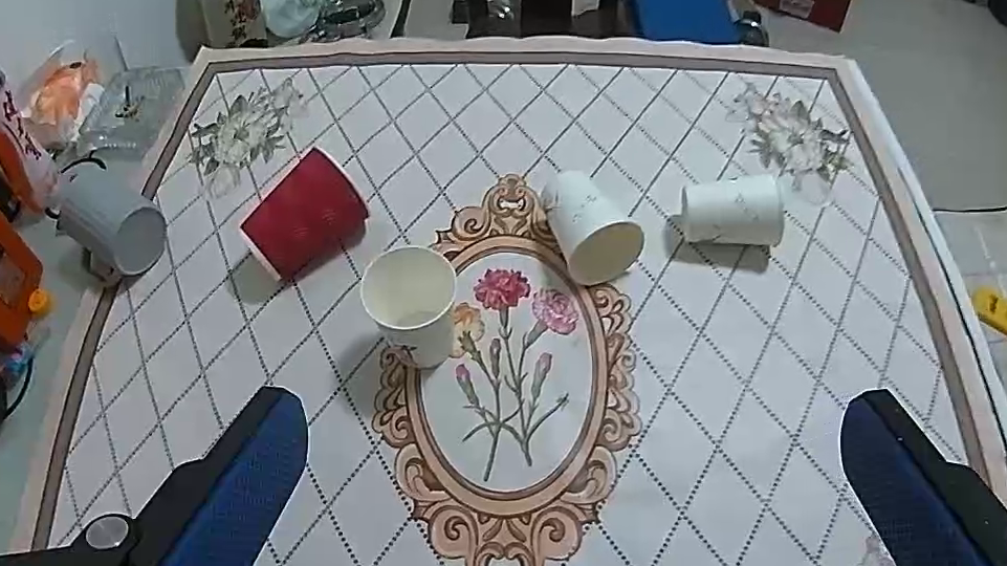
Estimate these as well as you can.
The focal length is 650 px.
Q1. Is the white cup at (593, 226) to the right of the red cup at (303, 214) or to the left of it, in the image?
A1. Right

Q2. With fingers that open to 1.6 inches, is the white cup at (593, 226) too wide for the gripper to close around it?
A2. Yes

